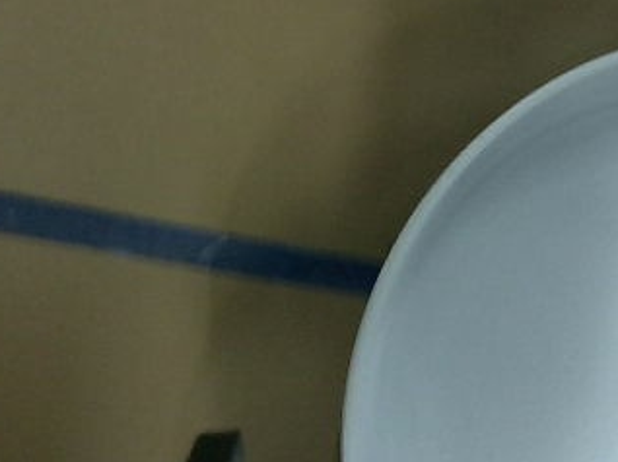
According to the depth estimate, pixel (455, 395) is 10.1 in from the camera.
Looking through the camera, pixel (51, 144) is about 8.7 in away.
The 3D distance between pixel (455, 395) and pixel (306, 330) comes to 1.9 in.
